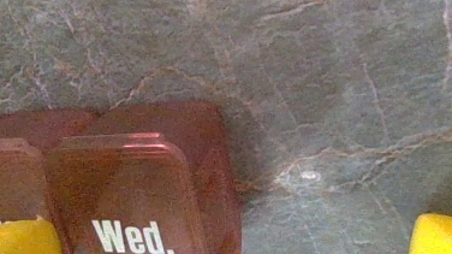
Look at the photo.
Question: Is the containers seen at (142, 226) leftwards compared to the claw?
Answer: Yes

